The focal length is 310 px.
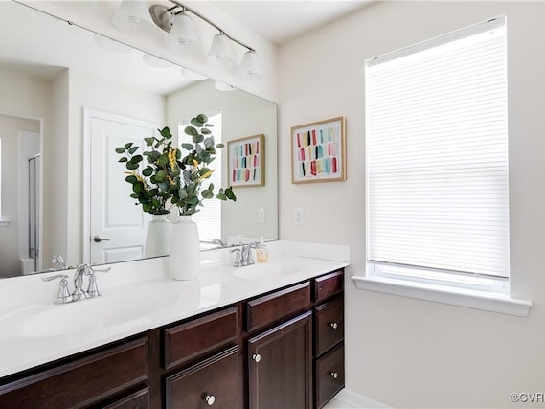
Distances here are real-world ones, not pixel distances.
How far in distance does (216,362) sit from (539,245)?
1.43 metres

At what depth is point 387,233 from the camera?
1830 millimetres

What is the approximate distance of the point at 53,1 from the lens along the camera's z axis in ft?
3.88

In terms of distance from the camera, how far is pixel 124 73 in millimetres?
1444

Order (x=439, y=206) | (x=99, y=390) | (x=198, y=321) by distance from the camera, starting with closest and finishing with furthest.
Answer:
(x=99, y=390), (x=198, y=321), (x=439, y=206)

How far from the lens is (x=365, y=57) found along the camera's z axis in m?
1.88

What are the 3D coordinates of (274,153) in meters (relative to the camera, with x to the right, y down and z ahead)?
(0.01, -0.36, 2.23)

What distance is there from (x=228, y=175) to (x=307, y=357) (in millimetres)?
1139

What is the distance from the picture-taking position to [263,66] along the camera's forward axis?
216 centimetres

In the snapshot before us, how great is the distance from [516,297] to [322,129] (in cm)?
132

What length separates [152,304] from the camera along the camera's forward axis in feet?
3.96

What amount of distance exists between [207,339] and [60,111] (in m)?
1.07

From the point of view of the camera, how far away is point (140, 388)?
0.91 metres

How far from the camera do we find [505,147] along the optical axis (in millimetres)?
1480

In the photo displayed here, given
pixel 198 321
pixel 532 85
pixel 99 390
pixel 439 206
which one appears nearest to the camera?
pixel 99 390

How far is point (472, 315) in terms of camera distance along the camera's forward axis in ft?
5.04

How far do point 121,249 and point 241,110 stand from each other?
1133mm

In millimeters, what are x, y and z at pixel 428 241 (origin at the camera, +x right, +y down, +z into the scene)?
(829, 198, 1687)

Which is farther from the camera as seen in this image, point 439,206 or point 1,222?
point 439,206

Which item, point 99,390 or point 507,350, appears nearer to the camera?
point 99,390

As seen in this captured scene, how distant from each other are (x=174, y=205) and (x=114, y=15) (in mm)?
864

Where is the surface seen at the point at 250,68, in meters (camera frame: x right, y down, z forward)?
(-0.13, -0.82, 1.88)

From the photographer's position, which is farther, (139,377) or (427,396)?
(427,396)
